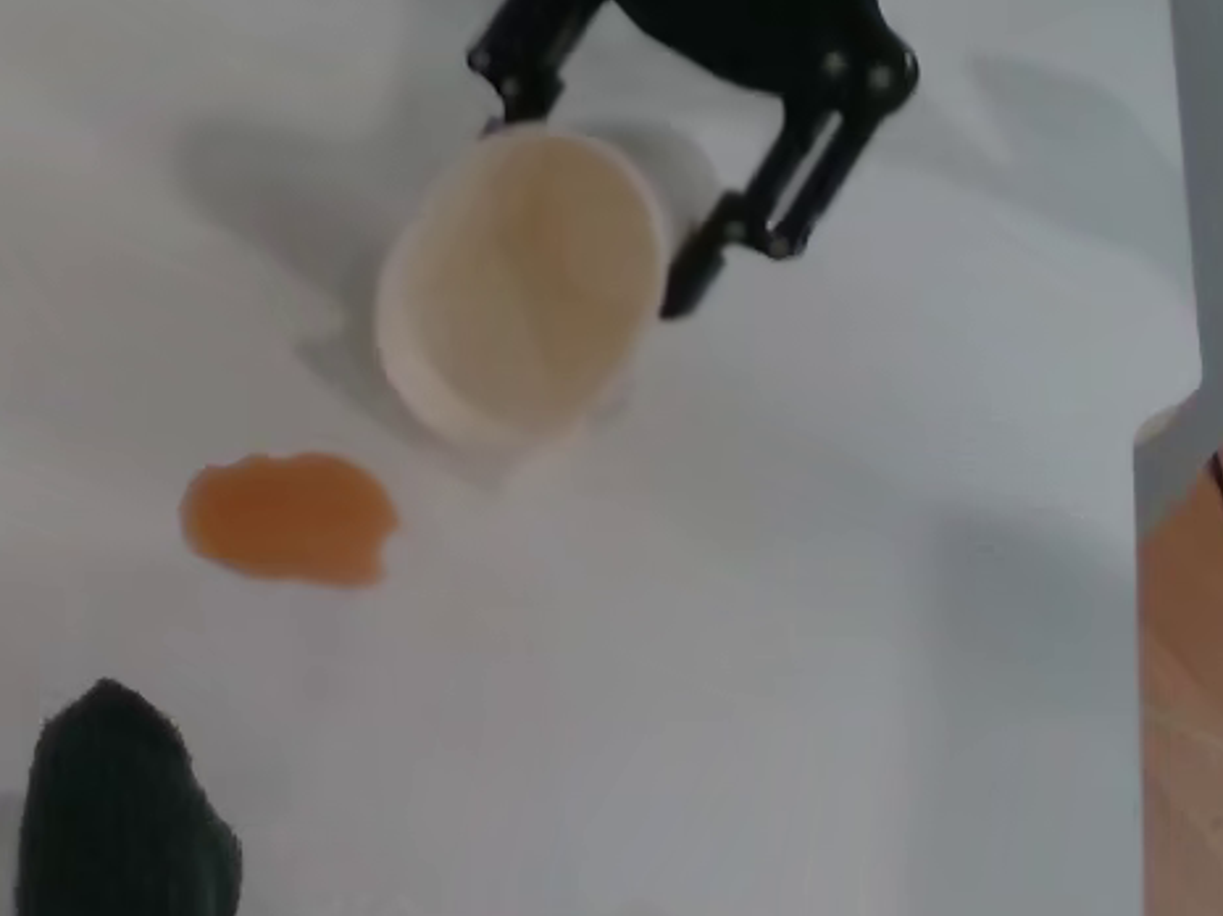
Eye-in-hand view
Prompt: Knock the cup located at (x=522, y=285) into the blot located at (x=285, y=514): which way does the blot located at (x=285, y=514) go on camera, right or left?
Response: left

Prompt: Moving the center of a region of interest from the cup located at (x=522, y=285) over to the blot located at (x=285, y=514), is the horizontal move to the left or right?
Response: left

